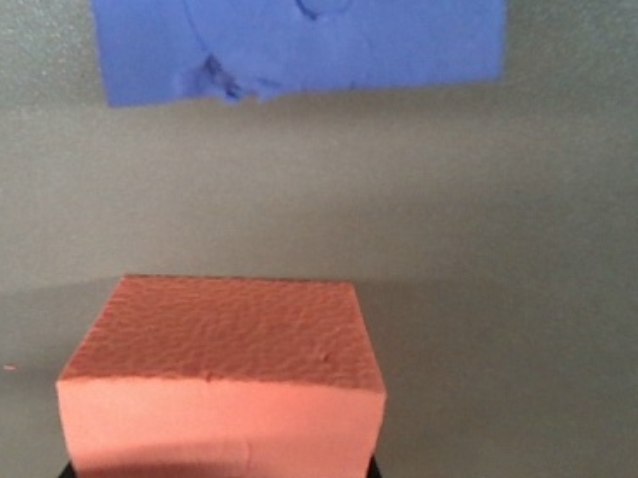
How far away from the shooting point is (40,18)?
5.92 inches

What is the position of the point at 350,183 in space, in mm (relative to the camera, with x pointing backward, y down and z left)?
(-168, -14, -8)

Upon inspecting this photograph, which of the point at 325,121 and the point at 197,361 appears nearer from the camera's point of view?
the point at 197,361

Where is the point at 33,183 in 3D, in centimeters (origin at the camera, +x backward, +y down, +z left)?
(-16.3, -1.4, 7.2)

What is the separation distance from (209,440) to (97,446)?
0.81 inches

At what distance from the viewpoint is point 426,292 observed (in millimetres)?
179

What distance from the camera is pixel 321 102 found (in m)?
0.162

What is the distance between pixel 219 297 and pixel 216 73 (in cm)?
6.7

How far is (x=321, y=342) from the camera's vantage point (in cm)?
13.5

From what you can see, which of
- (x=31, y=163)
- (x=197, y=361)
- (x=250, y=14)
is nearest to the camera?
(x=250, y=14)

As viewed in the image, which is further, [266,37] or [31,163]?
[31,163]

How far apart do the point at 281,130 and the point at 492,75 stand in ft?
0.227

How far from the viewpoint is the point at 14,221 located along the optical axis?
0.542ft

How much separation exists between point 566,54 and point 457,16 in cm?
7.3

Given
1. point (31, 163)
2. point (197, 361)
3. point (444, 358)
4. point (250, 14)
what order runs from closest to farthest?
point (250, 14) < point (197, 361) < point (31, 163) < point (444, 358)

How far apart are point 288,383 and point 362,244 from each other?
6.2cm

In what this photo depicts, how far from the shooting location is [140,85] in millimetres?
100

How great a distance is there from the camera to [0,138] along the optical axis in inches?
6.24

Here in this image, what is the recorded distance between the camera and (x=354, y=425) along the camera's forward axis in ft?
0.401

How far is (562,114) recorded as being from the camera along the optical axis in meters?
0.167

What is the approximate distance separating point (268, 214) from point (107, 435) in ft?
0.231

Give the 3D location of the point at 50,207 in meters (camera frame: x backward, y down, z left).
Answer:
(-0.165, -0.008, 0.068)

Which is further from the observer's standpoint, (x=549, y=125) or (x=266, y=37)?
(x=549, y=125)
